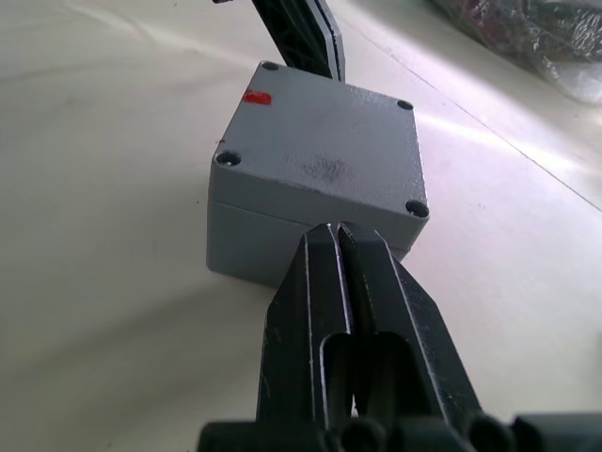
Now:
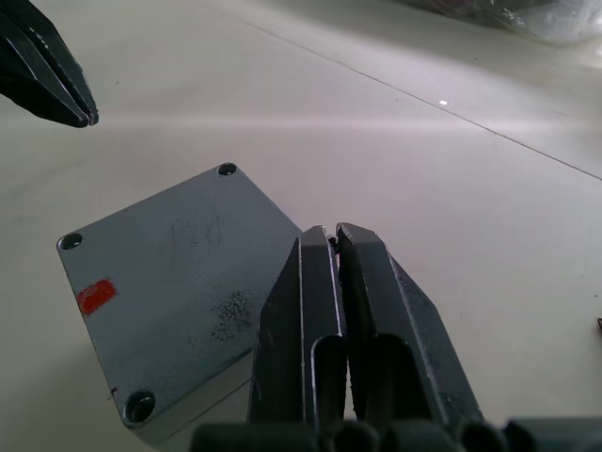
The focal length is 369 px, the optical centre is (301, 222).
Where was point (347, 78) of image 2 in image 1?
[400, 73]
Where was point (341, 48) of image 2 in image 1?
[395, 45]
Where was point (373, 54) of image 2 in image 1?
[424, 59]
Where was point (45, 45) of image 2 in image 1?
moved
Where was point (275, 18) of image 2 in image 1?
out of view
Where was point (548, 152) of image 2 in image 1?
[569, 184]
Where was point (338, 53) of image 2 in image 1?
[392, 48]
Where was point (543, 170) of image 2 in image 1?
[564, 198]
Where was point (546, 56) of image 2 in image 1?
[569, 108]
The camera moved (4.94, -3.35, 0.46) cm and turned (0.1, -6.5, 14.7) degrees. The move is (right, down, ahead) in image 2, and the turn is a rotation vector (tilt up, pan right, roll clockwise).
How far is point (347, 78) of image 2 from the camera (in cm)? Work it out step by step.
In image 1: (400, 73)
Lens distortion: small
Without the rotation = (400, 73) rotated by (-0.1, 6.5, -14.7) degrees = (403, 43)
Parallax in x = 403 - 347 = 56 px
Pixels from centre = 403 - 301 = 102 px
Depth = (focal length * move right - pixels from centre * move ahead) / parallax = (369 * 4.94 - 102 * 0.46) / 56 = (1822.86 - 46.92) / 56 = 1775.94 / 56 = 31.7 cm
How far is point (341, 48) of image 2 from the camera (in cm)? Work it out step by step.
In image 1: (395, 45)
Lens distortion: small
Without the rotation = (395, 45) rotated by (-0.1, 6.5, -14.7) degrees = (390, 17)
Parallax in x = 390 - 341 = 49 px
Pixels from centre = 390 - 301 = 89 px
Depth = (focal length * move right - pixels from centre * move ahead) / parallax = (369 * 4.94 - 89 * 0.46) / 49 = (1822.86 - 40.94) / 49 = 1781.92 / 49 = 36.4 cm
